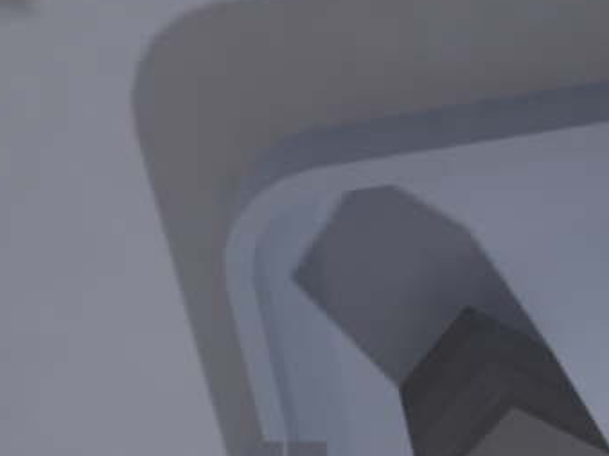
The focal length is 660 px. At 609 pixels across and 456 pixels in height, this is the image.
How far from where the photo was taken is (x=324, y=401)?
0.759 ft

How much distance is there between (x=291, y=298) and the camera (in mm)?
213

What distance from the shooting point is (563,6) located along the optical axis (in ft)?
0.59

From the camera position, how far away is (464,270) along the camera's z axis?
8.27 inches

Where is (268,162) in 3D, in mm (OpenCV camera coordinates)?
(-10, -18, 183)

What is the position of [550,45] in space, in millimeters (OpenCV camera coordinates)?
(67, -49, 185)

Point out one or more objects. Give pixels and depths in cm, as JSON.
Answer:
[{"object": "block", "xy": [498, 428], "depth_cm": 17.3}]

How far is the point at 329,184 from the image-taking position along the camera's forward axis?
164 mm

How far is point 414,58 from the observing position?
0.608ft

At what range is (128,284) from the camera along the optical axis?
21.3 cm

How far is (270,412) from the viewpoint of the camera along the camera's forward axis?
0.19 metres
